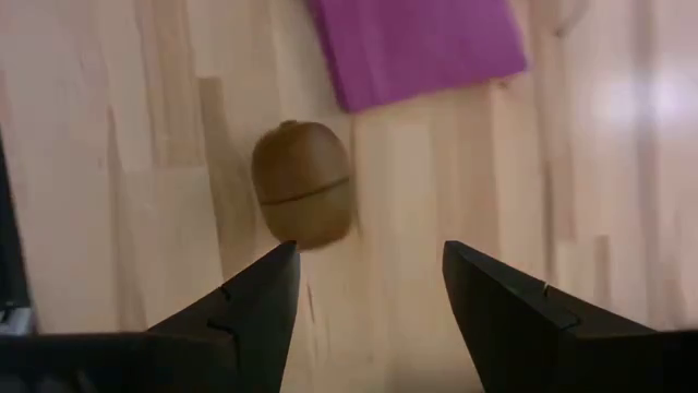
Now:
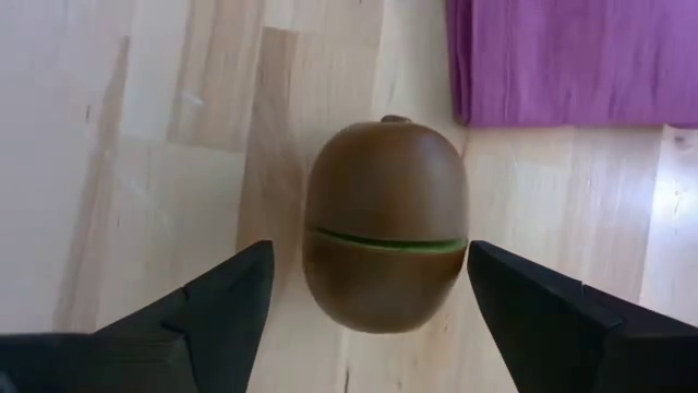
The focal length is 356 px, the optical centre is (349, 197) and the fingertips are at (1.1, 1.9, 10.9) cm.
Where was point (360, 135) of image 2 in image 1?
[272, 138]
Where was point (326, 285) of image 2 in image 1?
[281, 232]
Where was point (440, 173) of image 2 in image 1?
[324, 150]
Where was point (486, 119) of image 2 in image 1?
[359, 105]
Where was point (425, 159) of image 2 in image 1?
[313, 145]
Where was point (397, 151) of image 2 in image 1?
[297, 142]
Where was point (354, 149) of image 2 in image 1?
[272, 146]
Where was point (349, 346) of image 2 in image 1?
[303, 265]
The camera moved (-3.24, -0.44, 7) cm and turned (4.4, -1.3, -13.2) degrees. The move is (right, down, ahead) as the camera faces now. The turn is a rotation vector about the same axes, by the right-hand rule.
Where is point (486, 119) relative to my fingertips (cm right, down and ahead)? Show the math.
Same point in image 1: (359, 105)
Lens distortion: small
Corrected for the turn = (359, 105) rotated by (-4.4, 1.3, 13.2) degrees = (384, 139)
Disparity in x = 384 − 486 = -102 px
Pixels from centre = 384 − 349 = 35 px
Depth = (focal length × move right − pixels from centre × move ahead) / disparity = (356 × (-3.24) − 35 × 7) / (-102) = (-1153.44 − 245) / (-102) = -1398.44 / (-102) = 13.7 cm
Right of the camera = (x − centre x) × depth / focal length = (486 − 349) × 13.7 / 356 = 5.3 cm
Down from the camera = (y − centre y) × depth / focal length = (119 − 197) × 13.7 / 356 = -3.0 cm
Offset = (right, down, depth) − fingertips = (5.3, -3.0, 13.7) − (1.1, 1.9, 10.9) = (4.2, -4.9, 2.8) cm
Is that point where the fingertips would close? no
